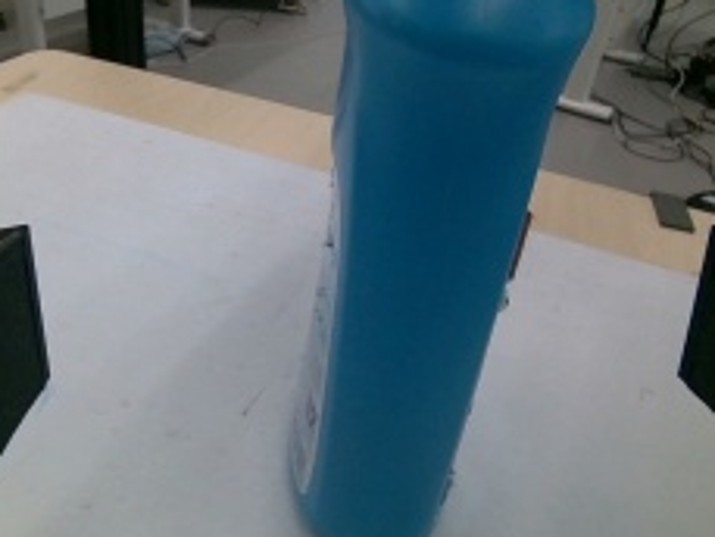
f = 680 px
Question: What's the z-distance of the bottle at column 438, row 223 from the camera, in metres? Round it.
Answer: The depth is 0.14 metres.

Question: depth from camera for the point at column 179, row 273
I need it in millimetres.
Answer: Approximately 301 millimetres.

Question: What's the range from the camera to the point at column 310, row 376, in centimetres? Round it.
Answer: That's 19 centimetres.

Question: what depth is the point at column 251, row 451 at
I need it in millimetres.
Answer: The depth is 229 millimetres.

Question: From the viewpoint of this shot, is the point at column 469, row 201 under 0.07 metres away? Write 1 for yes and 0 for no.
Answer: 0

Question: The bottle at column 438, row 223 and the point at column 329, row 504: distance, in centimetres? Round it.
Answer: 10 centimetres or so.

